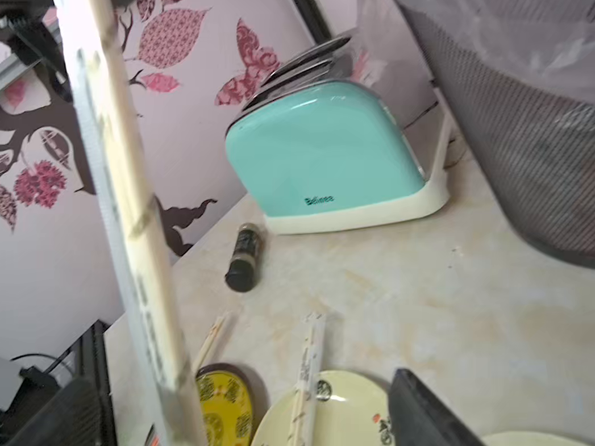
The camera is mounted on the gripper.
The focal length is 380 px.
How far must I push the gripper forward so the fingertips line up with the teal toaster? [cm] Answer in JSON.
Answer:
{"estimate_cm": 36.8}
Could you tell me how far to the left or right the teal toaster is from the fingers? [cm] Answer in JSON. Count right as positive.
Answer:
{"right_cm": 8.9}
